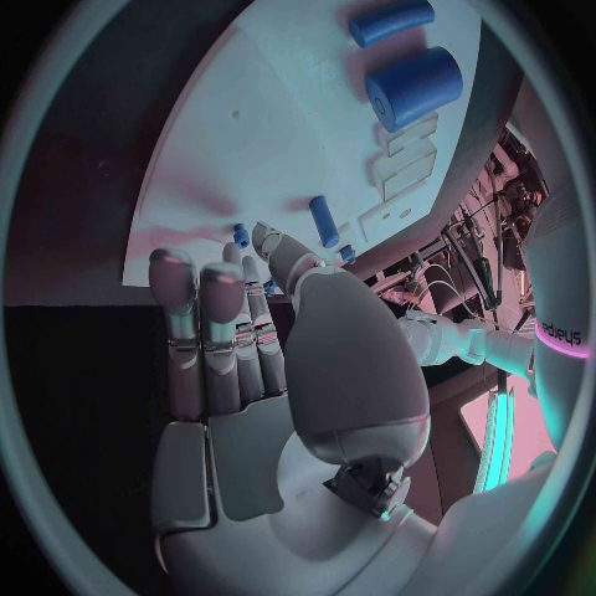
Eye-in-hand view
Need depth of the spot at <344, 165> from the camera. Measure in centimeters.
Approx. 13.2cm.
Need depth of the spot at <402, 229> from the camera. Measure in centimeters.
Approx. 32.7cm.
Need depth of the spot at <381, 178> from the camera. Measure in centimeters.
Approx. 13.6cm.
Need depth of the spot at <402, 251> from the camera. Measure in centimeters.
Approx. 52.2cm.
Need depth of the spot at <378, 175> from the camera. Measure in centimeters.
Approx. 13.8cm.
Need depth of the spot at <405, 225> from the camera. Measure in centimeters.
Approx. 30.4cm.
